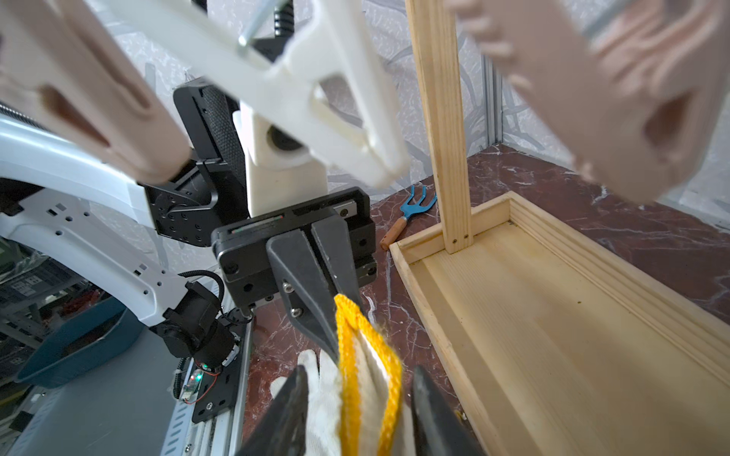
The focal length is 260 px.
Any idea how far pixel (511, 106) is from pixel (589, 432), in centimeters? 63.5 centimeters
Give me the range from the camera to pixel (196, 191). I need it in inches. 8.7 inches
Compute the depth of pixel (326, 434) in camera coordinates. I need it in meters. 0.310 meters
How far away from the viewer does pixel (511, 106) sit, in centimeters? 64.0 centimeters
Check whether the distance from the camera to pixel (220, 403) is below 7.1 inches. no
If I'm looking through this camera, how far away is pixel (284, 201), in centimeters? 16.8 centimeters
